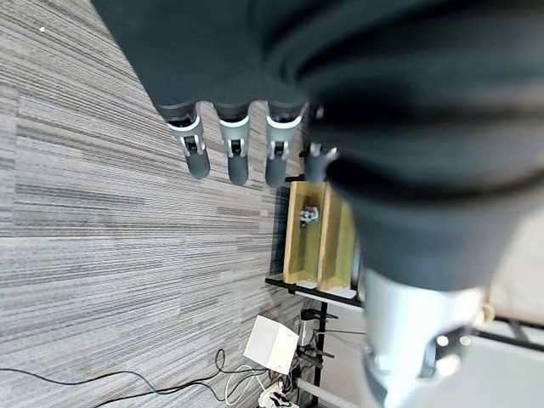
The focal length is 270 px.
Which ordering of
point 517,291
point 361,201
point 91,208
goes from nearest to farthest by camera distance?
point 361,201, point 91,208, point 517,291

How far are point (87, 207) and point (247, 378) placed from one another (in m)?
1.103

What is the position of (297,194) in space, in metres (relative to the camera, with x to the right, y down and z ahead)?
(0.107, -0.141, 1.384)

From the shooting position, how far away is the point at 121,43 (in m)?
0.066

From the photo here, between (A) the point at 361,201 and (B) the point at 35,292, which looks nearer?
(A) the point at 361,201

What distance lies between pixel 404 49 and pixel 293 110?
7.7cm

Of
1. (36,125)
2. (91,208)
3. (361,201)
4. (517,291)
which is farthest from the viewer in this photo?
(517,291)

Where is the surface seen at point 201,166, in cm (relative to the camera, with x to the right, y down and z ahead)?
(-4.6, -3.4, 16.2)

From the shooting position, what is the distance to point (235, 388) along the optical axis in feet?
4.083

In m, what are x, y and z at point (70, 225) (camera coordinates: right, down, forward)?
(-0.482, 0.010, 0.620)

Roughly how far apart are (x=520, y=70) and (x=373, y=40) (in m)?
0.024

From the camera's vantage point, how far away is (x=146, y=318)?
82.2cm

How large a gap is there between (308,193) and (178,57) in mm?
1417

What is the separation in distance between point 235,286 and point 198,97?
116.1cm

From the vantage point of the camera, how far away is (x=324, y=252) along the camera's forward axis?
1285 mm

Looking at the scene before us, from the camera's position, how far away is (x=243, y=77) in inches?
2.93

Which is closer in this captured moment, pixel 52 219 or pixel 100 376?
pixel 52 219

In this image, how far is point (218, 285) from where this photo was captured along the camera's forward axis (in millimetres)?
1087

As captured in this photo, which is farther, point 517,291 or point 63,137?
point 517,291

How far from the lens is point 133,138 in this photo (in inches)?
28.54

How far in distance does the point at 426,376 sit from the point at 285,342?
4.554 ft

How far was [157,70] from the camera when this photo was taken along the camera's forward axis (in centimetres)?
7.4

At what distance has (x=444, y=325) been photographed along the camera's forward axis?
2.58 inches
